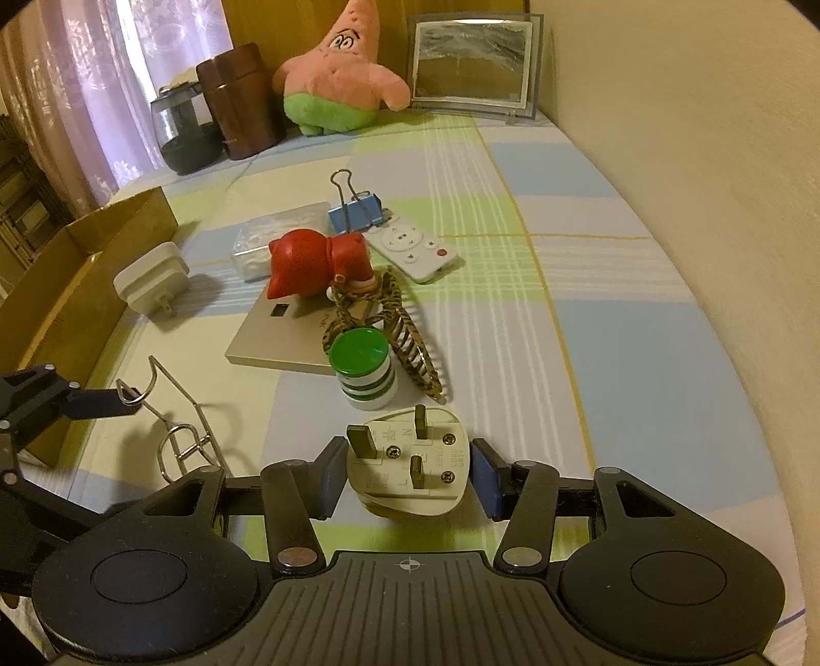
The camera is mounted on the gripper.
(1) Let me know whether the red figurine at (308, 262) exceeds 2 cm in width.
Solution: Yes.
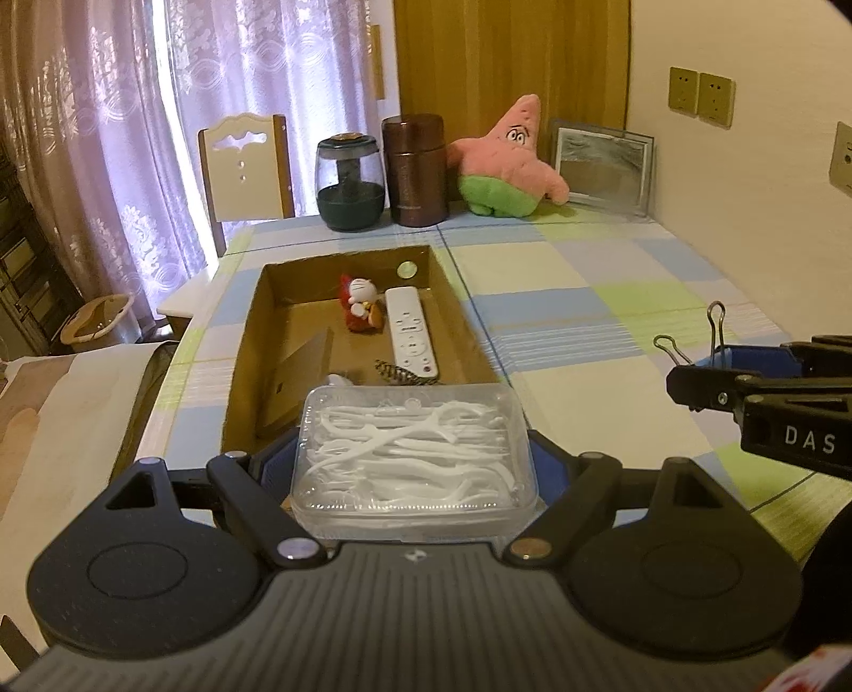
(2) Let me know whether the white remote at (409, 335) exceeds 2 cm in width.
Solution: Yes.
